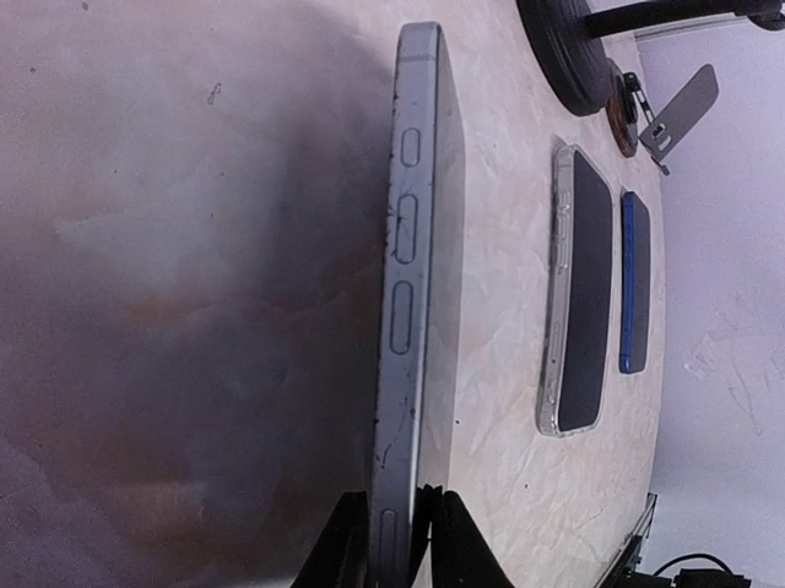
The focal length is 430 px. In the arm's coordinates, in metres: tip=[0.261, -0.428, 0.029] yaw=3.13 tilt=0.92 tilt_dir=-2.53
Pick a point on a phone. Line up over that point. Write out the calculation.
Phone: pixel (635, 221)
Where the gripper would land: (343, 486)
Error right in the image ≈ 0.291 m
Error up in the image ≈ 0.111 m
Image right, in the arm's axes = (cos(yaw), sin(yaw)) = (cos(3.13), sin(3.13)) = (-1.000, 0.012)
Image up, in the arm's axes = (-sin(yaw), cos(yaw)) = (-0.012, -1.000)
Move = error right × image right + error up × image up = 0.291 × (-1.000, 0.012) + 0.111 × (-0.012, -1.000) = (-0.292, -0.108) m
Goal = tip + move = (0.261, -0.428) + (-0.292, -0.108) = (-0.031, -0.536) m
Distance to move = √((-0.292)² + (-0.108)²) = 0.311 m
Lined up before moving (within 0.02 m)? 0.311 ≥ 0.02, so no
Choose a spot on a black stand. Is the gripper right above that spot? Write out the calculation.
Black stand: pixel (566, 33)
Where the gripper would land: (343, 486)
Error right in the image ≈ 0.148 m
Error up in the image ≈ 0.203 m
Image right, in the arm's axes = (cos(yaw), sin(yaw)) = (cos(3.13), sin(3.13)) = (-1.000, 0.012)
Image up, in the arm's axes = (-sin(yaw), cos(yaw)) = (-0.012, -1.000)
Move = error right × image right + error up × image up = 0.148 × (-1.000, 0.012) + 0.203 × (-0.012, -1.000) = (-0.150, -0.201) m
Goal = tip + move = (0.261, -0.428) + (-0.150, -0.201) = (0.111, -0.629) m
Distance to move = √((-0.150)² + (-0.201)²) = 0.251 m
Lined up (within 0.02 m)? 0.251 ≥ 0.02, so no
